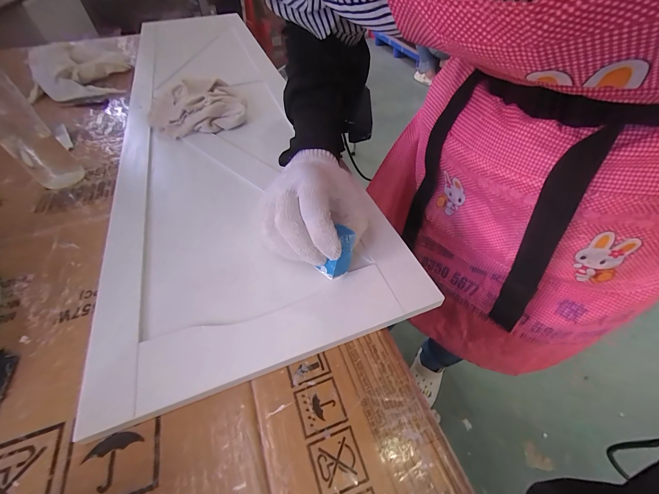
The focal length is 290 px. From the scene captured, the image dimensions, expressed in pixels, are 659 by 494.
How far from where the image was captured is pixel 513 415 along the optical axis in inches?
34.64

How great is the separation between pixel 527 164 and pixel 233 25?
0.897 m

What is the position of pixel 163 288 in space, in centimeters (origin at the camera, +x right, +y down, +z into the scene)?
(-16.0, 4.0, 27.9)

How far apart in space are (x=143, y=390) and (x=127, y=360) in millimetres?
32

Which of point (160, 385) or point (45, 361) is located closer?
point (160, 385)

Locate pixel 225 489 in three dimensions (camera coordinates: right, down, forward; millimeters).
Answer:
(-68, 158, 189)

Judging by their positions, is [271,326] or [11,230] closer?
[271,326]

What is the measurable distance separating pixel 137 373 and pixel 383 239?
245mm

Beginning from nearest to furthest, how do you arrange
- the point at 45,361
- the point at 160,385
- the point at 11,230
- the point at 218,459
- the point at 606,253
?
1. the point at 218,459
2. the point at 160,385
3. the point at 45,361
4. the point at 606,253
5. the point at 11,230

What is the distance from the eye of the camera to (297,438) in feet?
0.671

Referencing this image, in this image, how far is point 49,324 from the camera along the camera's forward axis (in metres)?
0.266

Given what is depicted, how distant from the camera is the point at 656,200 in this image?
0.244 metres

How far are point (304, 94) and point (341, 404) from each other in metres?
0.332

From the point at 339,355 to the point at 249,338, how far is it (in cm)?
7.7

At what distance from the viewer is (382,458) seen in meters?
0.196

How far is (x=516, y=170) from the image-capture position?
28.2cm

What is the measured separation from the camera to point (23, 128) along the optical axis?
35.8 cm

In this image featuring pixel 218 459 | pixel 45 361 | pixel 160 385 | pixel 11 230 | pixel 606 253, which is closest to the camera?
pixel 218 459

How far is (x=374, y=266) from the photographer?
28.4 centimetres

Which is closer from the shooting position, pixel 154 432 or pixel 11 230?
pixel 154 432

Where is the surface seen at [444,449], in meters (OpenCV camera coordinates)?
(0.079, 0.138, 0.198)

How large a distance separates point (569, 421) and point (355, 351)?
1034 mm

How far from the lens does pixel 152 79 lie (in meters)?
0.614
